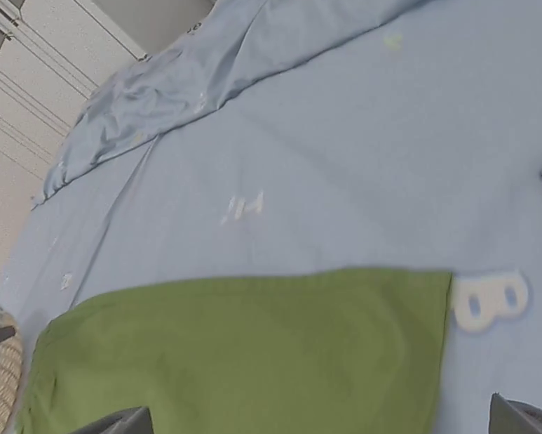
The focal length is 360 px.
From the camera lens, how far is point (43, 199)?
111.5 cm

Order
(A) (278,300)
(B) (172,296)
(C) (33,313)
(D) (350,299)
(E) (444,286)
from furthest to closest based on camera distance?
(C) (33,313) > (B) (172,296) > (A) (278,300) > (D) (350,299) > (E) (444,286)

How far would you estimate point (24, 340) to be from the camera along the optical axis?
1.801 feet

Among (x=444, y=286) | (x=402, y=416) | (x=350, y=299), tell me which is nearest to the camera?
(x=402, y=416)

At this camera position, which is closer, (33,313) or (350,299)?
(350,299)

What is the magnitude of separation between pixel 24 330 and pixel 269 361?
588 mm

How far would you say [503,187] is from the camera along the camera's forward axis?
0.19m

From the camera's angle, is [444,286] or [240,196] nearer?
[444,286]

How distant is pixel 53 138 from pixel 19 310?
4.516ft

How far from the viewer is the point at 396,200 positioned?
0.23 m

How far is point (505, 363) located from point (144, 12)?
145.4 centimetres

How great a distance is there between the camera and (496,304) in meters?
0.16

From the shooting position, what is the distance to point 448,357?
0.16 m

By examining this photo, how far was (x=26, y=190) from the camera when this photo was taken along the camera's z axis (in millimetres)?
2210

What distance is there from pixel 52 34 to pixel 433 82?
4.686 ft

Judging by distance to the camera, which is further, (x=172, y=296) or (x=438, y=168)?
(x=172, y=296)

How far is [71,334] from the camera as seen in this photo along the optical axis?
0.40 meters

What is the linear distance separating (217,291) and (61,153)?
3.060ft

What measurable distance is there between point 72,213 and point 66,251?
154 mm

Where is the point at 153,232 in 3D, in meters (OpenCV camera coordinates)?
(-0.141, 0.018, 0.431)

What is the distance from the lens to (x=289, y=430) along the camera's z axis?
182 millimetres

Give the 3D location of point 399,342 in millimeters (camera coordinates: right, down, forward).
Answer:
(65, 64, 172)

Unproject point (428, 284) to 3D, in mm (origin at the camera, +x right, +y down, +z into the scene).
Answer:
(84, 36, 181)
